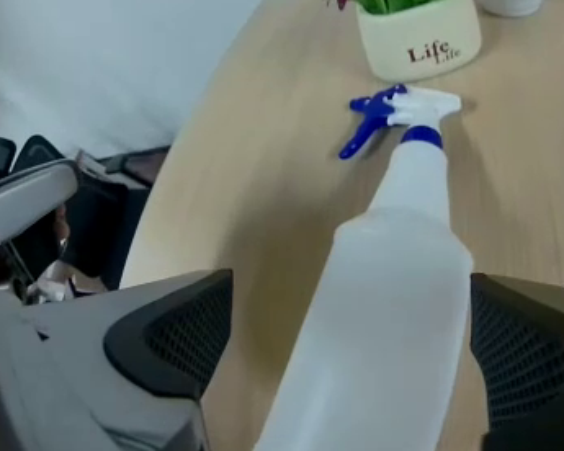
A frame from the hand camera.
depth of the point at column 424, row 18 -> about 13.5 cm
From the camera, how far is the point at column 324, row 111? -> about 26.7 cm
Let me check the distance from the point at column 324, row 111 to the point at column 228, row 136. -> about 16.9 cm
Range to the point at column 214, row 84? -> about 48.8 cm
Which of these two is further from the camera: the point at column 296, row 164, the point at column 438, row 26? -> the point at column 296, row 164
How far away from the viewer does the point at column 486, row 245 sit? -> about 13.4 cm
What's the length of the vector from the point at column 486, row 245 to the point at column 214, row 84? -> about 55.8 cm
